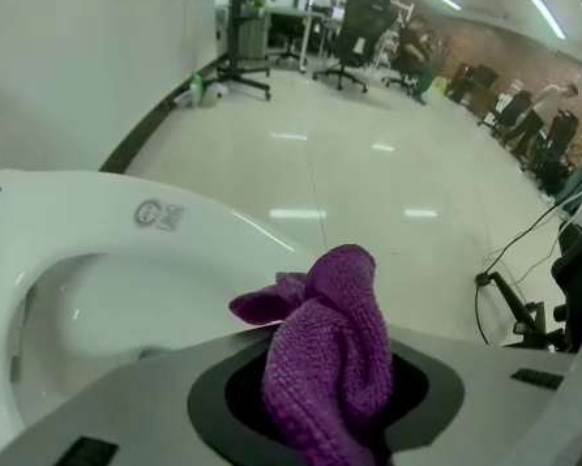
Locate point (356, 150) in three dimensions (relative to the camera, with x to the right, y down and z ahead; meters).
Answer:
(0.395, -0.510, 1.102)

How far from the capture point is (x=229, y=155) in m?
0.961

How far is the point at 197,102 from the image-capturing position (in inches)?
49.53

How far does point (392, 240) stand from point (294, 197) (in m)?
0.448

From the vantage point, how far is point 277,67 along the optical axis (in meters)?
2.198

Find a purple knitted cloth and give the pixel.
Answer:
(329, 367)

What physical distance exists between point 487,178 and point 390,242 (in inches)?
58.61

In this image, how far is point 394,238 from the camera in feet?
2.431

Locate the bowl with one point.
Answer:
[106, 308]

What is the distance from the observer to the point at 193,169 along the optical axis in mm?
887

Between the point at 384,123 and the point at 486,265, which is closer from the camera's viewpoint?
the point at 486,265

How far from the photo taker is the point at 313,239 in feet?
2.346

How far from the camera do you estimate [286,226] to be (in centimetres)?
73.9

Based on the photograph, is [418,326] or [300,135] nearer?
[418,326]

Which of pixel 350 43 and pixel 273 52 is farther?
pixel 273 52

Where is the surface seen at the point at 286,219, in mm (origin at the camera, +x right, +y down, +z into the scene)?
(-18, -50, 756)

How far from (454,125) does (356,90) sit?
4.811ft

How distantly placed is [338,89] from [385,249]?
6.733ft

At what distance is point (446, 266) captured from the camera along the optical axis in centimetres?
66.8
